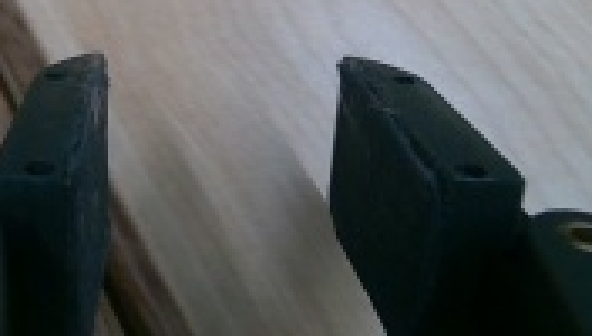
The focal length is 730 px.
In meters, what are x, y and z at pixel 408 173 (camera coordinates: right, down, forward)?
(0.011, 0.000, 0.080)

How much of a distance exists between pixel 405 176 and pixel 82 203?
0.035 metres

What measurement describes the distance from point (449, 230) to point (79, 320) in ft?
0.126

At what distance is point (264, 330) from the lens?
4.31 inches

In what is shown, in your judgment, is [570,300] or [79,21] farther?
[79,21]

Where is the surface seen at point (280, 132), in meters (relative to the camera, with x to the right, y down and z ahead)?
(-0.003, -0.006, 0.121)

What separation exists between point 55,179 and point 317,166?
57 millimetres

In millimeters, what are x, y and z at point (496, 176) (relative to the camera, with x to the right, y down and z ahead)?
(19, 1, 75)

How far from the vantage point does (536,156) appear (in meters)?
0.125

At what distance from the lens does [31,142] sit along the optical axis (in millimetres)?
74

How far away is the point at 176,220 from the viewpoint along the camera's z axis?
114mm

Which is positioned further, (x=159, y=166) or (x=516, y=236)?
(x=159, y=166)

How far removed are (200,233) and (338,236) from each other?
0.021 m

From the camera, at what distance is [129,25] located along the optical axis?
0.126m

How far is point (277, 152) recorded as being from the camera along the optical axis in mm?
120

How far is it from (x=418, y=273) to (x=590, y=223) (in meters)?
0.017

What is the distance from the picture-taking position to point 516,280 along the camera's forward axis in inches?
2.96

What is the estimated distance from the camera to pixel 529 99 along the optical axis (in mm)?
128

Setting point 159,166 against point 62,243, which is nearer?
point 62,243

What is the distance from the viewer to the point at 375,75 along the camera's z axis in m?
0.095
